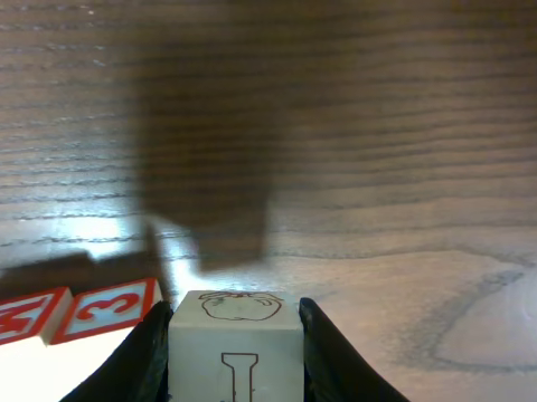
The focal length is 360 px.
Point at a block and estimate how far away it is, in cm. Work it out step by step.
Location: (236, 363)
Edges: (169, 346), (302, 346)
Apparent size = 302 - 169 = 133 px
Real size ≈ 2.9 cm
Distance from the camera = focal length · real size / apparent size = 360 · 2.9 / 133 = 7.8 cm
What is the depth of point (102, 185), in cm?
11.9
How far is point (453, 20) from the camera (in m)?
0.119
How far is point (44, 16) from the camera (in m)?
0.106
